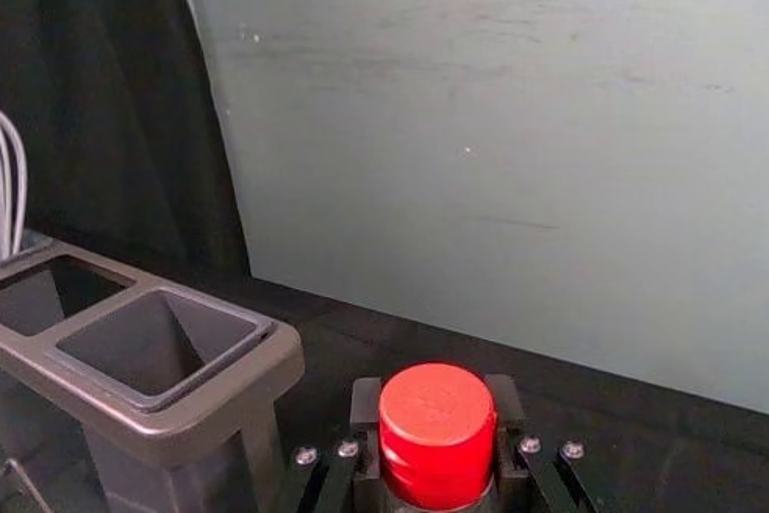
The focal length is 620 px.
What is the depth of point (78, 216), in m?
0.908
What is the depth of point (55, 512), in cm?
33.5
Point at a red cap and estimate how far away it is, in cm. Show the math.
Pixel: (435, 407)
Opposite edges: (437, 365), (437, 509)
Apparent size = 509 − 365 = 144 px
Physical size ≈ 2.7 cm
Depth = focal length × physical size / apparent size = 620 × 2.7 / 144 = 11.6 cm
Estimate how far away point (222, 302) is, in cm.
22.6
